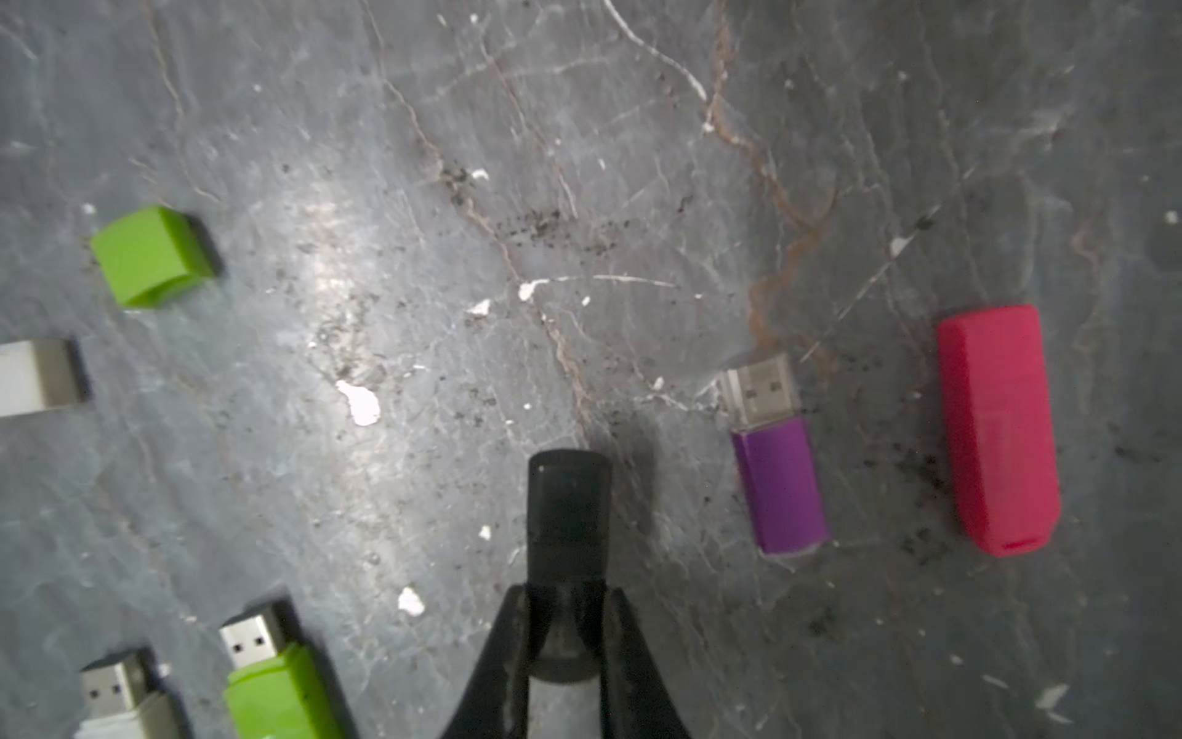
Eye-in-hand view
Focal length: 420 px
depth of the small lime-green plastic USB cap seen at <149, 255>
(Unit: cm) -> 9.6 cm
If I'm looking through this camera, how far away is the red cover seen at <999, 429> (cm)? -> 10.1 cm
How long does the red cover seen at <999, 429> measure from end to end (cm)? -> 6.0 cm
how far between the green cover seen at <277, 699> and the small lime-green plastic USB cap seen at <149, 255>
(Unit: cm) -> 10.8 cm
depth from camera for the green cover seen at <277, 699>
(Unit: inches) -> 4.3 in
